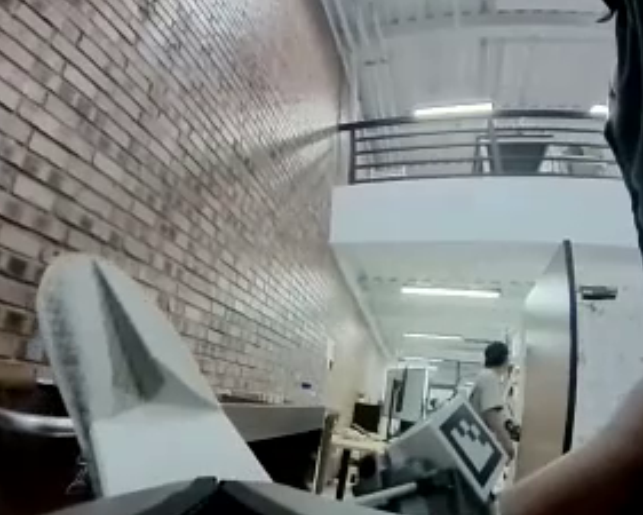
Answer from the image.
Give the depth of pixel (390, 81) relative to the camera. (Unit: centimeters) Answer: ~489.8cm
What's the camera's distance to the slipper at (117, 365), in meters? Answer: ~0.165m
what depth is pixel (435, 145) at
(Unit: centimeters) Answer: ~376.1cm
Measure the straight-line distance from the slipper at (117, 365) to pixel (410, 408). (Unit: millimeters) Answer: ~5645mm
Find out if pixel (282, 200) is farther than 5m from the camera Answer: no
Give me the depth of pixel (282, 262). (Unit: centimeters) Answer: ~222.8cm
